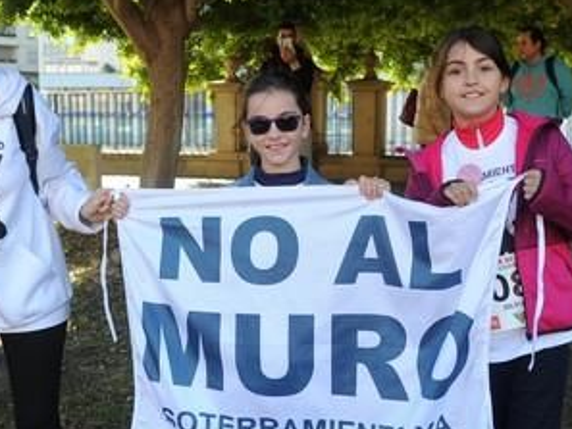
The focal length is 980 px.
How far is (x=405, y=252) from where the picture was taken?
2.76m

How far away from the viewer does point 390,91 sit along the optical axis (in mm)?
19211

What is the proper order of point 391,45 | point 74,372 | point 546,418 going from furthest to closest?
1. point 391,45
2. point 74,372
3. point 546,418

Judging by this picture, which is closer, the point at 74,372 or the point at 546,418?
the point at 546,418

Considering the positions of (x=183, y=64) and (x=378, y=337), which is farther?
(x=183, y=64)

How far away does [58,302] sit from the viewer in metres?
3.11

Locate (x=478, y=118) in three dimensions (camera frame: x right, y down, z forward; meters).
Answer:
(0.53, -0.26, 2.73)

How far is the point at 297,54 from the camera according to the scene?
10.4 metres

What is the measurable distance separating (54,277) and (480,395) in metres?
1.37

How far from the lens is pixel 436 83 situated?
288 centimetres

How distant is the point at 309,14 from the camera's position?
12230 mm

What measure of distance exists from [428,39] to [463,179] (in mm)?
15630

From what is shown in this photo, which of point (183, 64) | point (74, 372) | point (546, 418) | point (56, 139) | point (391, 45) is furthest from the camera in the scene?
point (391, 45)

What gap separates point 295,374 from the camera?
2.83 m

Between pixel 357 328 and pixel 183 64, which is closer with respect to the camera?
pixel 357 328

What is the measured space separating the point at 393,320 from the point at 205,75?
18.7 metres

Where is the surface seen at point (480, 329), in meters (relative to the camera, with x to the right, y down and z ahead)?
(0.52, 0.31, 2.63)

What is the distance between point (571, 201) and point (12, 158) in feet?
5.54

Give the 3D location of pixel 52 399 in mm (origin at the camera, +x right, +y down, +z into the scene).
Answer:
(-749, 595, 3143)

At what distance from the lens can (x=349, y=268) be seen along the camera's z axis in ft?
9.18

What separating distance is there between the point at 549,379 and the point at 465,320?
0.28 meters

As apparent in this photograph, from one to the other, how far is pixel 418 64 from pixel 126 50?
278 inches

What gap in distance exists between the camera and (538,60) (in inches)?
316
